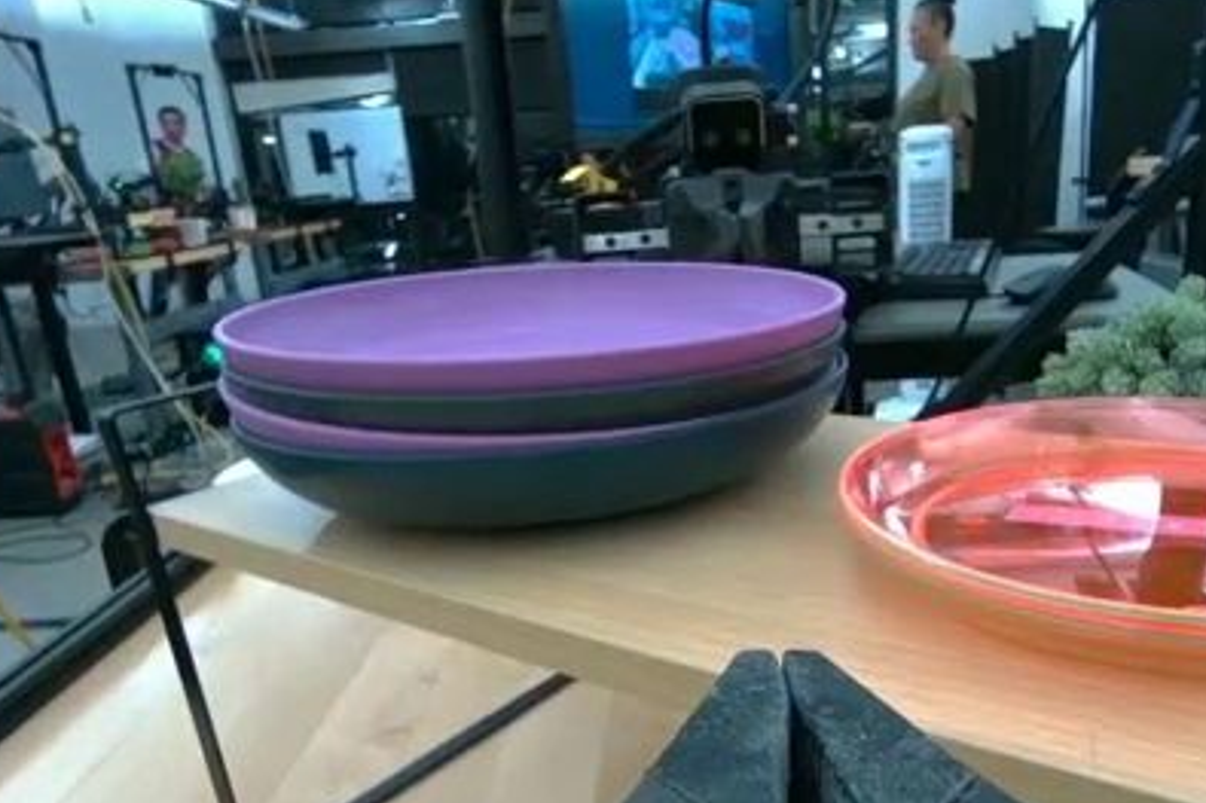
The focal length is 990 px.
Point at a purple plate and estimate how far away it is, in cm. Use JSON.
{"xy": [526, 328], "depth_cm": 38.1}
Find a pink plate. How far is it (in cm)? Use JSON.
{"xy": [1170, 532], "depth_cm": 24.5}
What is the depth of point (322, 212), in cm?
499.8
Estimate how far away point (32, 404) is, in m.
3.67
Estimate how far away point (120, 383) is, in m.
4.74
